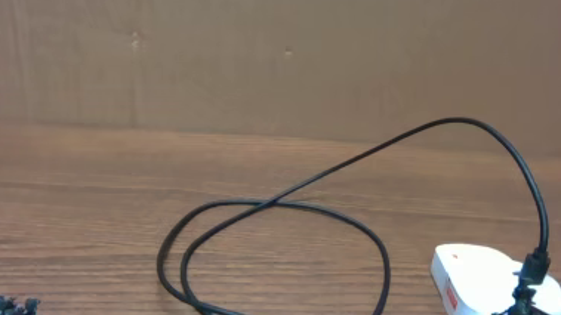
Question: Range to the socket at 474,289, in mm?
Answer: about 313 millimetres

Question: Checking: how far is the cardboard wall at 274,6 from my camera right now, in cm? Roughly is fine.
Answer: about 58 centimetres

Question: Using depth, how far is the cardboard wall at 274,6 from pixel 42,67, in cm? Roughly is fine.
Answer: about 31 centimetres

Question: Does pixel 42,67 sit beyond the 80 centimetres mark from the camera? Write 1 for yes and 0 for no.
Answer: 0

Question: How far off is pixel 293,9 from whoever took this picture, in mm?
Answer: about 577 millimetres

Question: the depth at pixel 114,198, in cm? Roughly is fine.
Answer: about 48 centimetres

